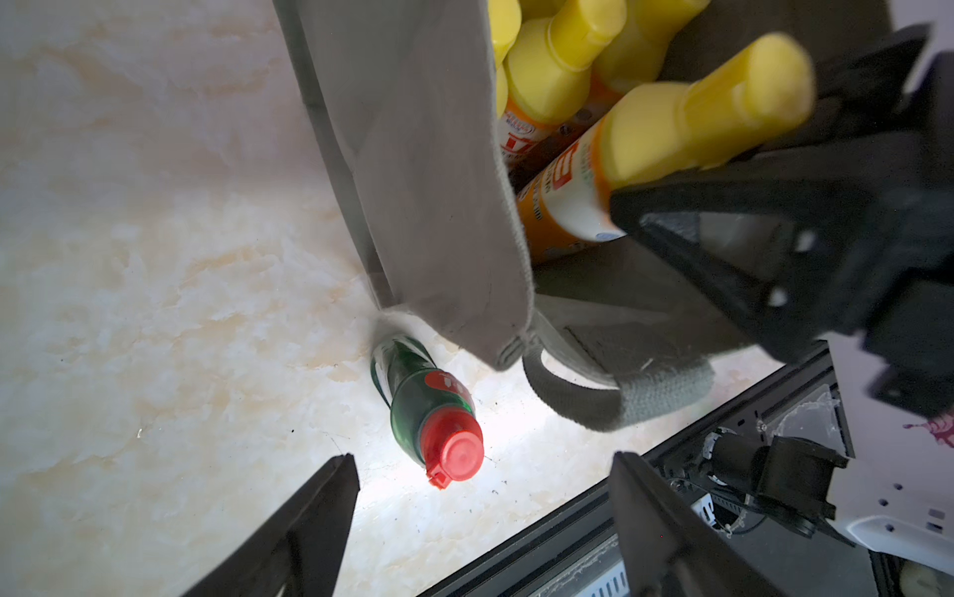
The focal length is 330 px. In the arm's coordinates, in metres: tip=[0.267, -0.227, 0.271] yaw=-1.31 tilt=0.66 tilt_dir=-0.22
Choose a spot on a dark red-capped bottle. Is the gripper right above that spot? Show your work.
Dark red-capped bottle: pixel (430, 413)
Where the gripper would land: (427, 409)
Gap right in the image ≈ 0.002 m
Gap up in the image ≈ -0.001 m
Image right, in the arm's axes = (cos(yaw), sin(yaw)) = (cos(-1.31), sin(-1.31)) = (0.258, -0.966)
Image up, in the arm's axes = (-sin(yaw), cos(yaw)) = (0.966, 0.258)
Move = gap right × image right + gap up × image up = 0.002 × (0.258, -0.966) + (-0.001) × (0.966, 0.258) = (0.000, -0.002) m
Target = tip + move = (0.267, -0.227) + (0.000, -0.002) = (0.267, -0.229) m
Distance to move = √(0.000² + (-0.002)²) = 0.002 m
Lined up (within 0.02 m)? 0.002 < 0.02, so yes
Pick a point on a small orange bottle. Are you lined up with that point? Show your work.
Small orange bottle: pixel (686, 113)
Where the gripper would land: (427, 409)
Gap right in the image ≈ 0.075 m
Gap up in the image ≈ 0.111 m
Image right, in the arm's axes = (cos(yaw), sin(yaw)) = (cos(-1.31), sin(-1.31)) = (0.258, -0.966)
Image up, in the arm's axes = (-sin(yaw), cos(yaw)) = (0.966, 0.258)
Move = gap right × image right + gap up × image up = 0.075 × (0.258, -0.966) + 0.111 × (0.966, 0.258) = (0.127, -0.044) m
Target = tip + move = (0.267, -0.227) + (0.127, -0.044) = (0.394, -0.271) m
Distance to move = √(0.127² + (-0.044)²) = 0.134 m
Lined up (within 0.02 m)? 0.134 ≥ 0.02, so no
